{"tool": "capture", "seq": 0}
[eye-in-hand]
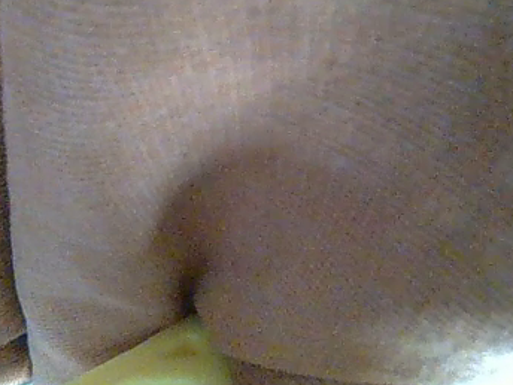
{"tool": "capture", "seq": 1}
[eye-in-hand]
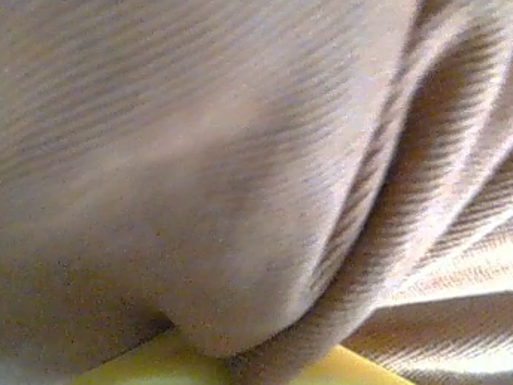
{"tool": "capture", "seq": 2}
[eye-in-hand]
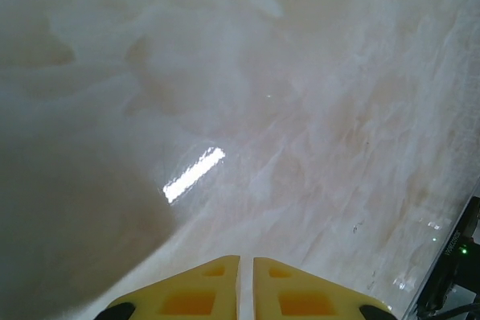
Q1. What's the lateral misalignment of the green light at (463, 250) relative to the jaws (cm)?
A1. In the left-right direction, the green light at (463, 250) is displaced from the claw by 28.3 centimeters right.

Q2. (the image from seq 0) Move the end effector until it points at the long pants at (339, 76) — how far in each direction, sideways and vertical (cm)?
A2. Before approaching the long pants at (339, 76), the arm must first move 1.0 centimeters right and 5.1 centimeters up.

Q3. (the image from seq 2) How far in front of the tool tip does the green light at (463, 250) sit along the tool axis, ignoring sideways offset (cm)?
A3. The forward offset of the green light at (463, 250) from the gripper's fingertips along the gripper's axis is 24.7 centimeters.

